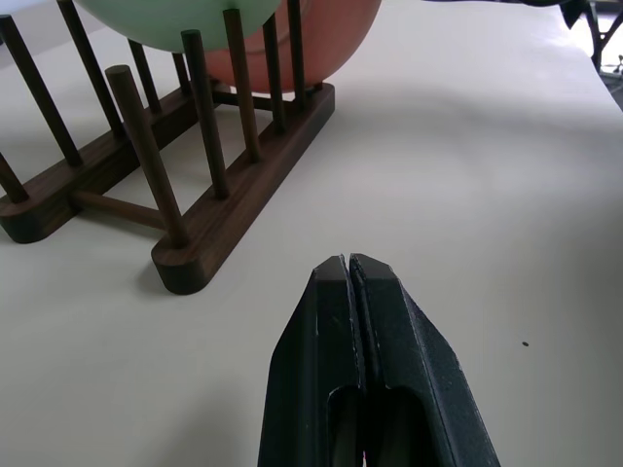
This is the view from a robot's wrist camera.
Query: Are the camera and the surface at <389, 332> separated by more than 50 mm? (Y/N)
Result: Y
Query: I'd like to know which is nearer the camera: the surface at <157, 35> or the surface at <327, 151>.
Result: The surface at <157, 35>
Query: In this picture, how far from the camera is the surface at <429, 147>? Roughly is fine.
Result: Approximately 266 mm
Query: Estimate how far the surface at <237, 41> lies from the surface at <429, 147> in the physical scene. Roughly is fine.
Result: Approximately 147 mm
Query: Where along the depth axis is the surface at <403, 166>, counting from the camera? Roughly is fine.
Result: Approximately 250 mm
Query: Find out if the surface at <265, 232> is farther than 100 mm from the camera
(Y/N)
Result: Y
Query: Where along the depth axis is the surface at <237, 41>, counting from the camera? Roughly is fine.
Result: Approximately 185 mm
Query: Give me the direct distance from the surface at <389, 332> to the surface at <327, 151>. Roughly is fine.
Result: Approximately 215 mm
